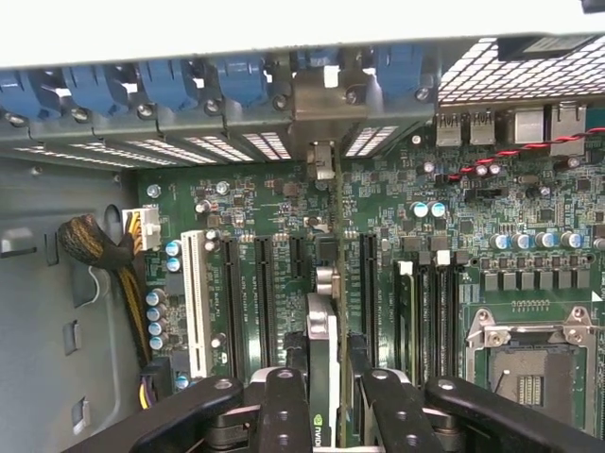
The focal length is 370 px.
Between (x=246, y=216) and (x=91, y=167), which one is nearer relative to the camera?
(x=91, y=167)

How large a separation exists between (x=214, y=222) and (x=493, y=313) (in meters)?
0.174

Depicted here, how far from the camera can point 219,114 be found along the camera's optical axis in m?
0.110

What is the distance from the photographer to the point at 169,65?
95 millimetres

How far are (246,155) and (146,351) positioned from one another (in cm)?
13.7

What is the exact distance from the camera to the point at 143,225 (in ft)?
0.657

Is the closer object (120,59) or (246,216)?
(120,59)

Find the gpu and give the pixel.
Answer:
(323, 377)

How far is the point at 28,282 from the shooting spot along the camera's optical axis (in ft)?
0.481

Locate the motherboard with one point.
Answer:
[491,218]

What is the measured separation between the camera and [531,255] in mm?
215

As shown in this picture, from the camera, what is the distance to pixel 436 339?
22.0cm

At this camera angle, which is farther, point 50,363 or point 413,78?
point 50,363

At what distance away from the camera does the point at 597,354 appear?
8.59 inches

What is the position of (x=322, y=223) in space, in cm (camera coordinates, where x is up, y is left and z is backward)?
(0.5, -1.3, -21.9)

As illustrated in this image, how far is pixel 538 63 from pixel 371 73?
67 mm

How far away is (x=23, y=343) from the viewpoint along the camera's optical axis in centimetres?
14.2

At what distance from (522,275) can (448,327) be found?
5.2 centimetres

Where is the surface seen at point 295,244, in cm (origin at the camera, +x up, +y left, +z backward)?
(-0.8, 0.3, -21.4)
